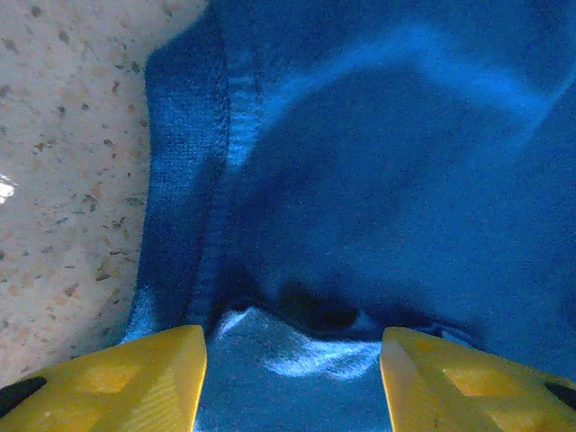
**Roughly how far is the stitched hem at (225,135) from point (329,164) in the actual scene?**
The distance separating the stitched hem at (225,135) and point (329,164) is roughly 0.033 m.

**Roughly how far is point (433,92) from point (90,268) in the actual scene?**
The distance separating point (433,92) and point (90,268) is roughly 0.105 m.

**Roughly how far is point (169,256) from point (272,406) in the actual scene?**
The distance separating point (169,256) and point (272,406) is roughly 0.074 m.

**Roughly how far is point (436,396) from point (198,91) in the actual scene?**
The distance separating point (436,396) and point (198,91) is roughly 0.073 m.

**What's the difference between how far point (272,406) is and how far point (169,256) is from the camera?**
Point (272,406) is more remote from the camera than point (169,256) by 0.035 m.

